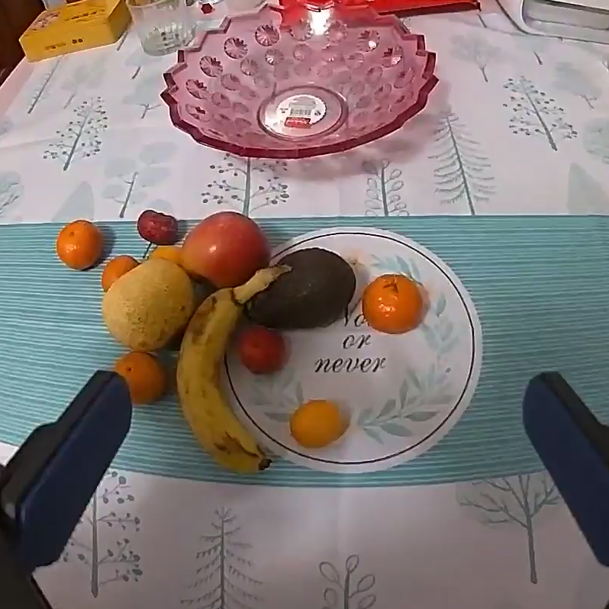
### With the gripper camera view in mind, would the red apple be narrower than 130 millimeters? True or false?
true

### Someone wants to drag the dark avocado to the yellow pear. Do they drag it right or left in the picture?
left

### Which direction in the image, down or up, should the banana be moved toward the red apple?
up

